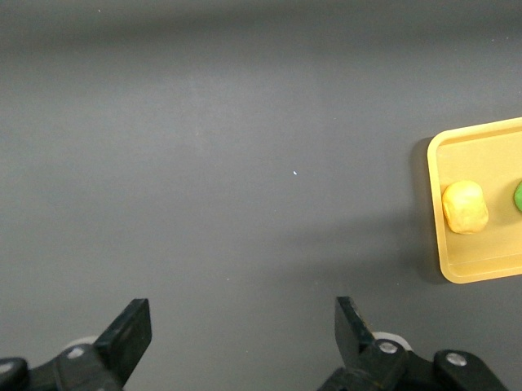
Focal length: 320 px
Question: What distance is the potato near (465, 207) from the camera at in cm?
Answer: 50.0 centimetres

Question: Tell me how long the potato near (465, 207) is, end to end. Answer in cm.
Answer: 8.7 centimetres

Question: Find the real distance, not the image one, between the tray near (483, 154) and the potato near (465, 207). Answer in cm.
Answer: 11.4 centimetres

Question: What's the distance to the tray from the camera position in cm?
Answer: 54.0 centimetres

